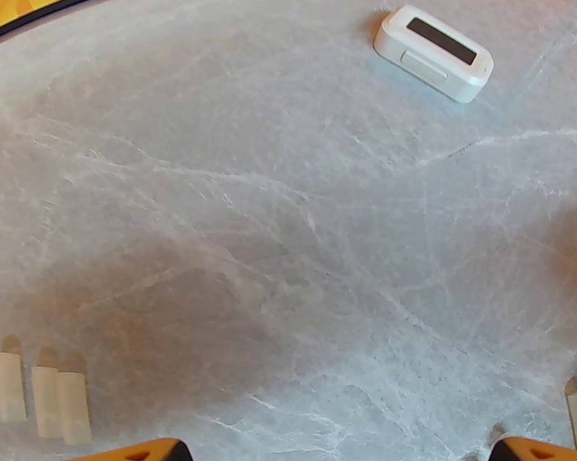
[request] How much farther from the viewer is the surface at <215, 92> than the surface at <49, 171>?
[1] 0.04 m
[2] 0.05 m
[reply] 1
[request] How much farther from the viewer is the surface at <218, 160> than the surface at <468, 402> (m)? No need to be exact.
[reply] 0.04 m
[request] How much farther from the viewer is the surface at <67, 38> than the surface at <428, 368>?
[1] 0.13 m
[2] 0.07 m
[reply] 2
